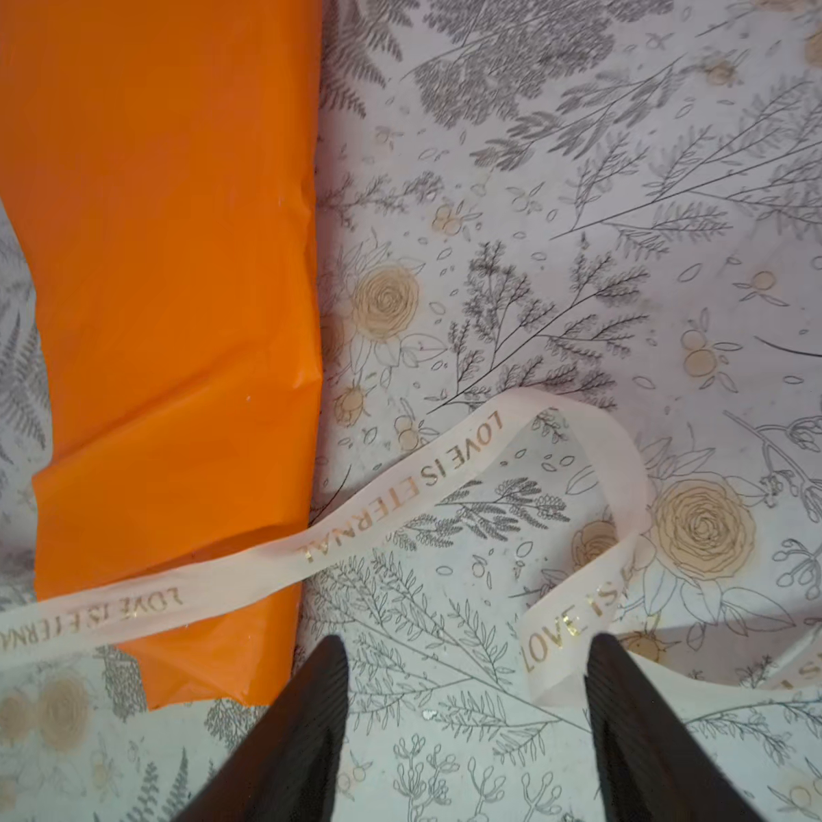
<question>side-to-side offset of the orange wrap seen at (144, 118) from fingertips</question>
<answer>191 millimeters left</answer>
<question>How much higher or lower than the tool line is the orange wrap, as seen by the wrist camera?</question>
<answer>105 millimeters up</answer>
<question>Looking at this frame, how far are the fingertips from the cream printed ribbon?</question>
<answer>193 millimeters</answer>
